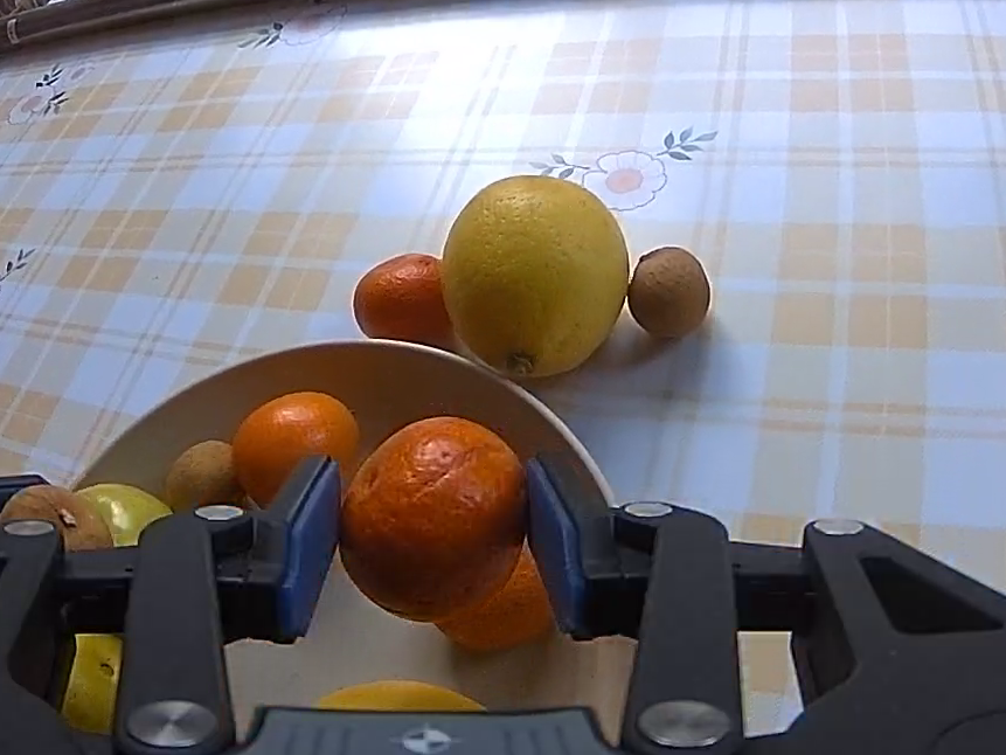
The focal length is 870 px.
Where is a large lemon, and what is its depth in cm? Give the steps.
Location: (533, 260)
Edge pixels: (535, 175), (535, 376)
Size in pixels = 376 − 175 = 201 px
Real size ≈ 5.7 cm
Depth = focal length × real size ÷ size in pixels = 870 × 5.7 ÷ 201 = 24.7 cm
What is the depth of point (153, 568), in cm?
8.4
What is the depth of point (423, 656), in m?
0.216
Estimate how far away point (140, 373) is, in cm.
32.8
